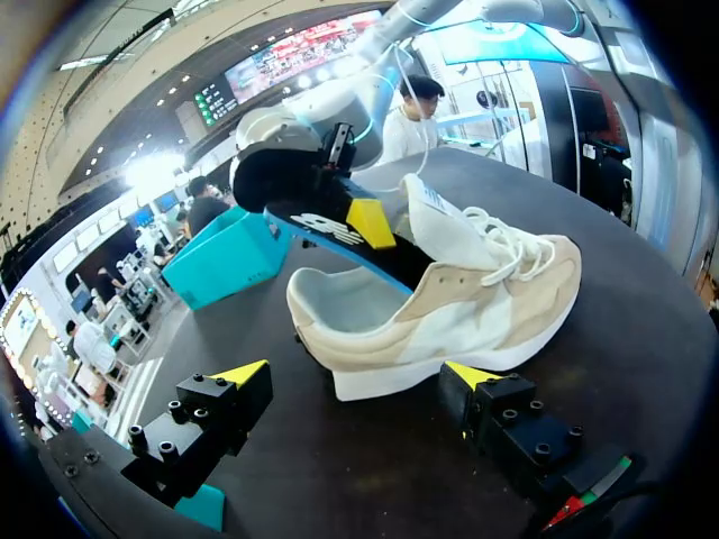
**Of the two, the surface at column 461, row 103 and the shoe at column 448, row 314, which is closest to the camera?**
the shoe at column 448, row 314

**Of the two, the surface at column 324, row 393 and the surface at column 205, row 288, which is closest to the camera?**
the surface at column 324, row 393

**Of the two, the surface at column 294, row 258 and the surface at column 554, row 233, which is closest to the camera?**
the surface at column 554, row 233

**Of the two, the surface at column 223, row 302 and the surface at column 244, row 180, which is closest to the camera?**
the surface at column 244, row 180

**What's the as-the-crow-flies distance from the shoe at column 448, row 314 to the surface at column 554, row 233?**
27.6 centimeters

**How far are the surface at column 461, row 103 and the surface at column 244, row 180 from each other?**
515.3 centimeters

